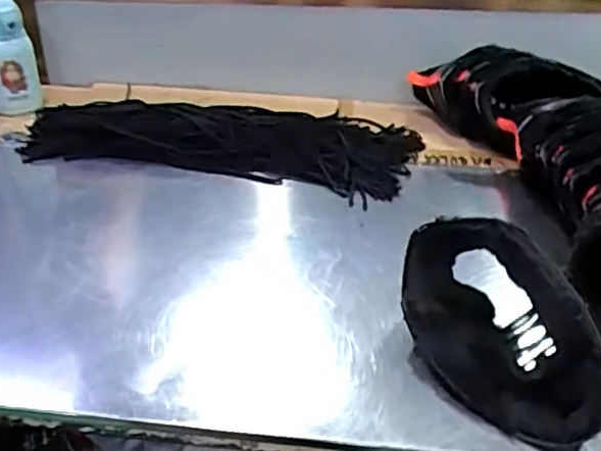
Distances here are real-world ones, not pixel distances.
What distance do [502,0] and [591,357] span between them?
713 mm

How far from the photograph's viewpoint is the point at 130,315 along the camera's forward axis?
0.644 metres

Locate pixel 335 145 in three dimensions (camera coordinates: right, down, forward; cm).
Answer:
(4.4, -10.3, 85.6)

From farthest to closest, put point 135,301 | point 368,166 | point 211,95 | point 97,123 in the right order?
point 211,95 → point 97,123 → point 368,166 → point 135,301

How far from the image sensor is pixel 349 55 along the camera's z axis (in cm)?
112.8

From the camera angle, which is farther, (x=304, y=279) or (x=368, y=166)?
(x=368, y=166)

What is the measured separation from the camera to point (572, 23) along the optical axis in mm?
979

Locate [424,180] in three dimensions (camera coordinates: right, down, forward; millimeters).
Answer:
(160, -58, 862)

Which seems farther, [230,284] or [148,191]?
[148,191]

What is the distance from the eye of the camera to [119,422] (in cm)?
55.1

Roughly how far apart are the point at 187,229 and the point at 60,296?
0.163 m

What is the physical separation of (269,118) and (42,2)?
0.559 meters

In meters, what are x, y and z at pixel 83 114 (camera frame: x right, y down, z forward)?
(-0.319, -0.163, 0.967)

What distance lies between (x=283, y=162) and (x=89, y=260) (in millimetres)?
272

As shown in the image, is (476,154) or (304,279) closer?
(304,279)

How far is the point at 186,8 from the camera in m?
1.052

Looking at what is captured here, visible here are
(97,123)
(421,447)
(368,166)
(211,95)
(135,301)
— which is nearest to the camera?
(421,447)

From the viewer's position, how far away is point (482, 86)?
2.844ft

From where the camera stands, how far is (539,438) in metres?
0.512

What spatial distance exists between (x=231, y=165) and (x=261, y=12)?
0.303 meters

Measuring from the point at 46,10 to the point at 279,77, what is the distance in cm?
44.1

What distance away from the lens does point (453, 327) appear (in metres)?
0.594

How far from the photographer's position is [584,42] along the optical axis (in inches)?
39.08
